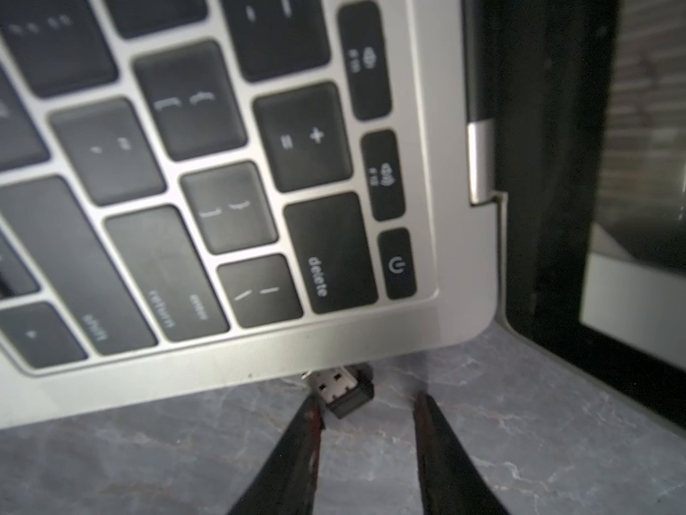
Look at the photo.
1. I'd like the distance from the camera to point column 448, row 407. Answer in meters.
around 0.095 meters
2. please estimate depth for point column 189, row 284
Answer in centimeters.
around 7.0 centimeters
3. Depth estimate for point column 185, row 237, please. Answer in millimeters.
around 64 millimeters
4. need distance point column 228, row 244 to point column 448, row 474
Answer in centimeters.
around 7.0 centimeters
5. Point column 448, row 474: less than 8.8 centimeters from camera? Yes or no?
yes
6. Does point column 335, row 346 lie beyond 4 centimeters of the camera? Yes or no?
yes
